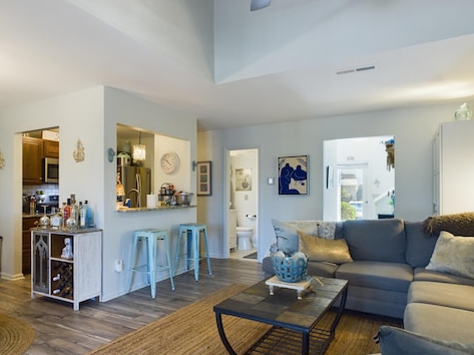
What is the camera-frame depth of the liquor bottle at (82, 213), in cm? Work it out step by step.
Opposite edges: (81, 201), (81, 228)
Actual span parallel to the image plane ≈ 29.5 cm
Span in pixels = 228 − 201 = 27 px
Focal length ≈ 330 px
Depth = focal length × actual span ÷ span in pixels = 330 × 29.5 ÷ 27 = 360.6 cm
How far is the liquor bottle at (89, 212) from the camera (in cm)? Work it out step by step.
Opposite edges: (88, 200), (89, 227)
Actual span parallel to the image plane ≈ 29.7 cm
Span in pixels = √((89 − 88)² + (227 − 200)²) = 27 px
Depth = focal length × actual span ÷ span in pixels = 330 × 29.7 ÷ 27 = 363.0 cm
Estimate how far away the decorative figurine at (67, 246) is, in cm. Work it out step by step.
Opposite edges: (67, 237), (67, 259)
Actual span parallel to the image plane ≈ 23.2 cm
Span in pixels = 259 − 237 = 22 px
Depth = focal length × actual span ÷ span in pixels = 330 × 23.2 ÷ 22 = 348.0 cm
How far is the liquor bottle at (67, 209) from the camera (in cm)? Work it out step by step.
Opposite edges: (66, 198), (66, 220)
Actual span parallel to the image plane ≈ 23.8 cm
Span in pixels = 220 − 198 = 22 px
Depth = focal length × actual span ÷ span in pixels = 330 × 23.8 ÷ 22 = 357.0 cm
